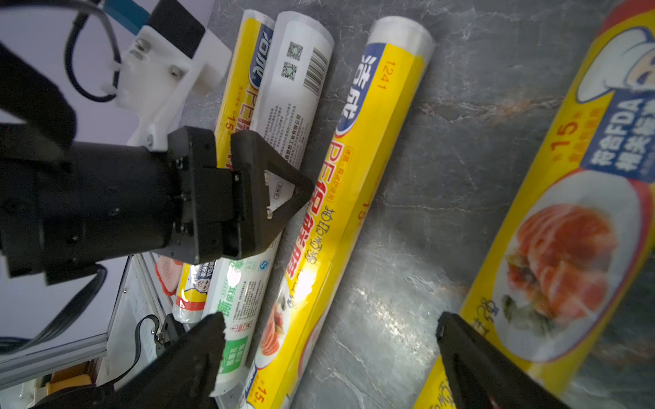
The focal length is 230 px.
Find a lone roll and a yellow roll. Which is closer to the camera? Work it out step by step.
Lone roll: pixel (567, 213), depth ≈ 8.5 cm
Yellow roll: pixel (351, 178), depth ≈ 14.2 cm
Comparison: 8.5 < 14.2
Closer: lone roll
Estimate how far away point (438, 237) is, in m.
0.141
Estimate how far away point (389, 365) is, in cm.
15.1
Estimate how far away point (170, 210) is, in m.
0.118
